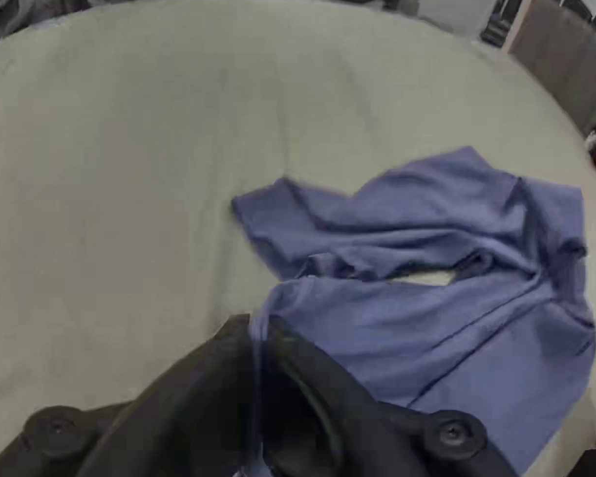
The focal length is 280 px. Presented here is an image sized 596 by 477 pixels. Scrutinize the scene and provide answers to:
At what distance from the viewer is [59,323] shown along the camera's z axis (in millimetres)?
168

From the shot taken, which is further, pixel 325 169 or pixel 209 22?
pixel 209 22

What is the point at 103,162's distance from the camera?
0.810 ft

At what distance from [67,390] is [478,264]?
1.234 feet

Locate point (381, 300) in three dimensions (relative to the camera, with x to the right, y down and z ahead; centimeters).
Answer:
(6.0, 4.5, 19.4)

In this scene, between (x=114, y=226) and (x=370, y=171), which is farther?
(x=370, y=171)

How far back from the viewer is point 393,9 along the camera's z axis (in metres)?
1.99

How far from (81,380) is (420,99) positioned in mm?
576

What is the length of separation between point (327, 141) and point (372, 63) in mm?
271

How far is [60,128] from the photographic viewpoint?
0.840ft

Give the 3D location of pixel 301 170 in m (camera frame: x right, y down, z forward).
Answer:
(0.004, -0.072, 0.289)

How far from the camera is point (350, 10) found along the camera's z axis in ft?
2.05

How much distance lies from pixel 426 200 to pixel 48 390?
0.39 metres

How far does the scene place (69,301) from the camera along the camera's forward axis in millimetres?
178

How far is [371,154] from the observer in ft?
1.05

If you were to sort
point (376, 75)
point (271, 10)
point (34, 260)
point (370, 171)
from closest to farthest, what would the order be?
point (34, 260)
point (370, 171)
point (376, 75)
point (271, 10)

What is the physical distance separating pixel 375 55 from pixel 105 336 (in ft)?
2.04

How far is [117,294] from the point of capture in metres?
0.19

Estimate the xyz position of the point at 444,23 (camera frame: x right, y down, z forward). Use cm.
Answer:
(174.2, -222.9, 218.3)

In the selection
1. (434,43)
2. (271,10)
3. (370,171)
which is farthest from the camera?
(434,43)

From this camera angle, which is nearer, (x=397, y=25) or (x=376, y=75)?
(x=376, y=75)

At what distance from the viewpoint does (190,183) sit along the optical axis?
0.26 m

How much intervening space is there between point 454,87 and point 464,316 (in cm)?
50.5
